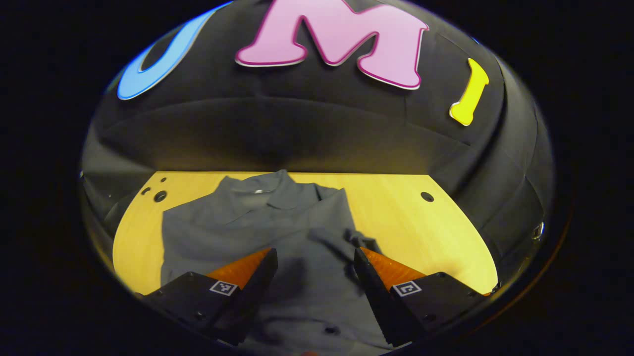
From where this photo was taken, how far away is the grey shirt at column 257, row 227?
about 28.8 centimetres
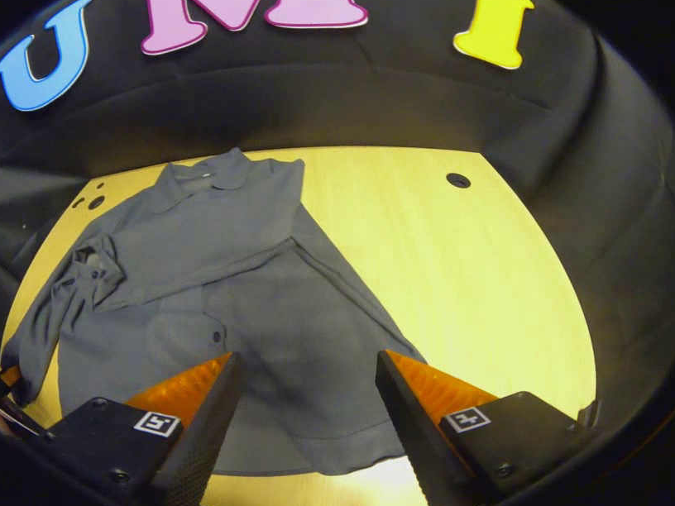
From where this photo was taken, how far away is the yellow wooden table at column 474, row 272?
about 35.8 centimetres
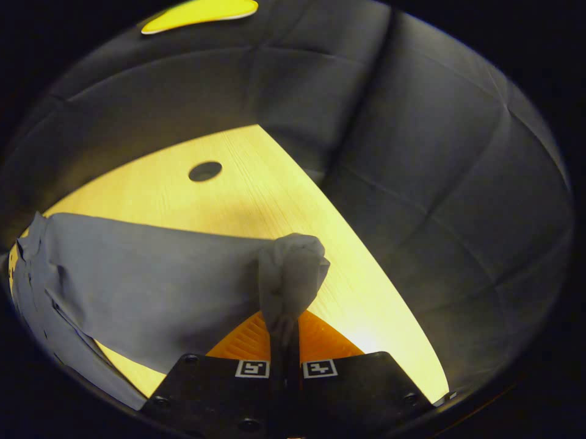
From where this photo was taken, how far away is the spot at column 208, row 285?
about 15.3 centimetres
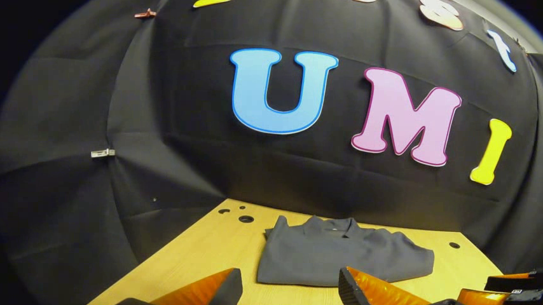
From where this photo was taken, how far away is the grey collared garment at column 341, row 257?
about 44.7 centimetres
